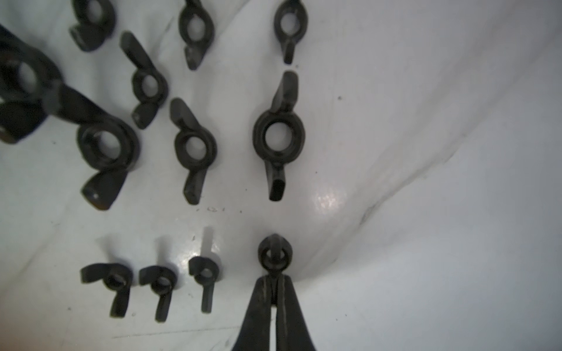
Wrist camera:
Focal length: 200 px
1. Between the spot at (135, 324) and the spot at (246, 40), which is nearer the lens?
The spot at (246, 40), I think.
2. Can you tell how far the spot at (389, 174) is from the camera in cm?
Around 8.7 cm.
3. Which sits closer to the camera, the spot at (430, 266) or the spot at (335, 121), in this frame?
Going with the spot at (335, 121).
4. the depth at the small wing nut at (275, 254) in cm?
Roughly 9.0 cm.
